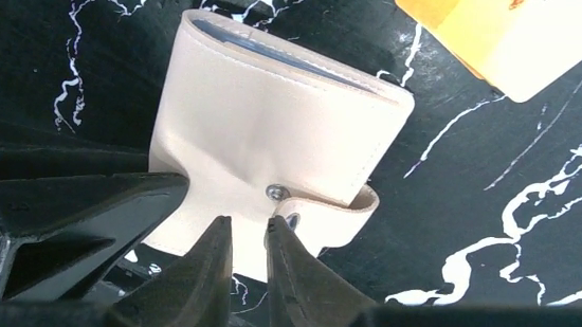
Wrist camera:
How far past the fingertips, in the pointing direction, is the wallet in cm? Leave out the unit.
2.6
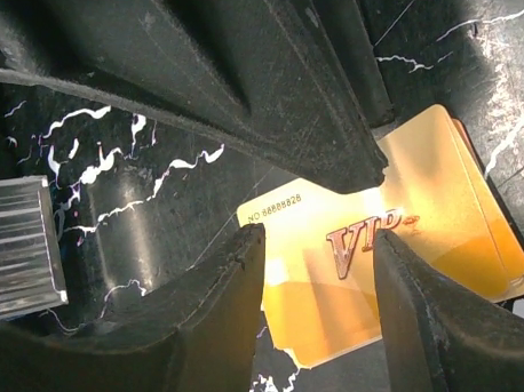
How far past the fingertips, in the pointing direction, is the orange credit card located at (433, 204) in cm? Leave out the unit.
0.6
